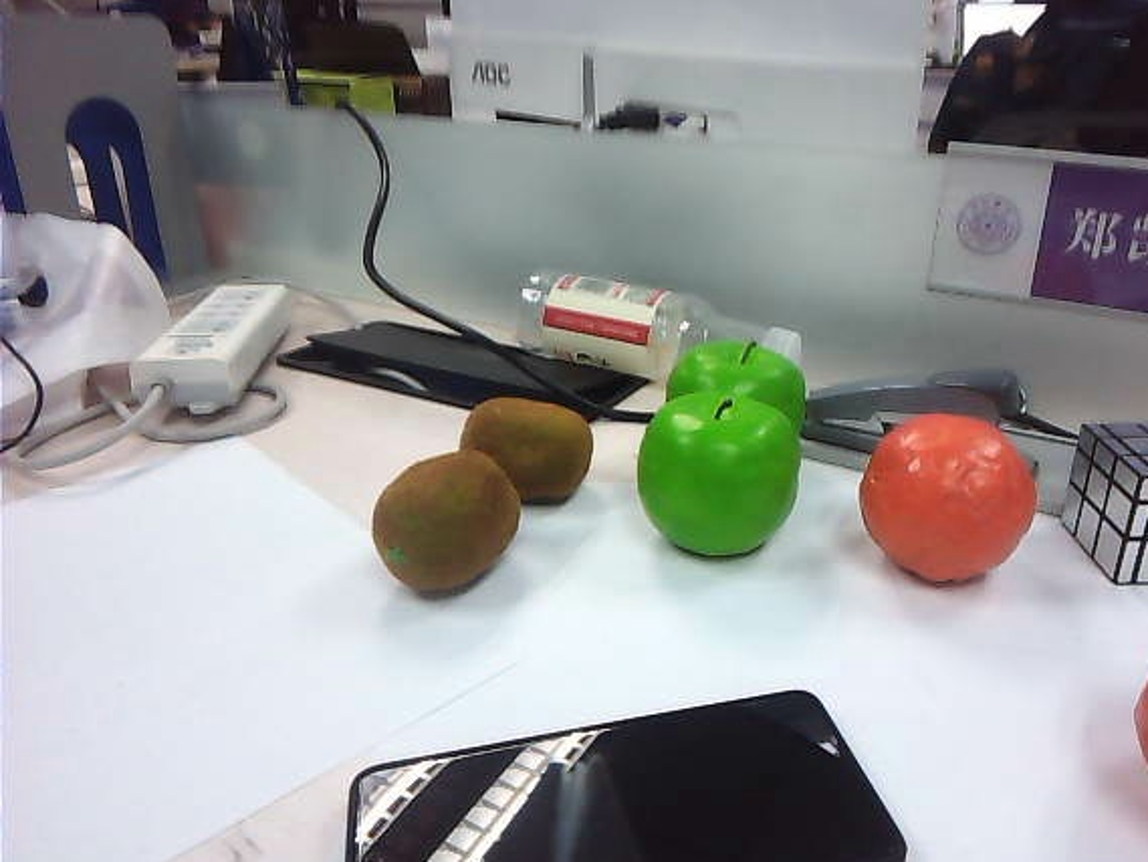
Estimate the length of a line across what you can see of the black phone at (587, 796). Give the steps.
Actual span ≈ 17.3 cm
Edges: (350, 796), (878, 796)
Span in pixels = 878 - 350 = 528 px
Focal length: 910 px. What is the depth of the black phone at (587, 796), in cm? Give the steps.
Distance = focal length * actual span / span in pixels = 910 * 17.3 / 528 = 29.8 cm
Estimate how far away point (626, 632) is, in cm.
39.4
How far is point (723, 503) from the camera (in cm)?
41.8
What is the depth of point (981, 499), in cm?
39.4
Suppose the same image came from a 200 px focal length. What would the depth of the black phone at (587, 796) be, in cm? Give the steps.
Distance = focal length * actual span / span in pixels = 200 * 17.3 / 528 = 6.6 cm
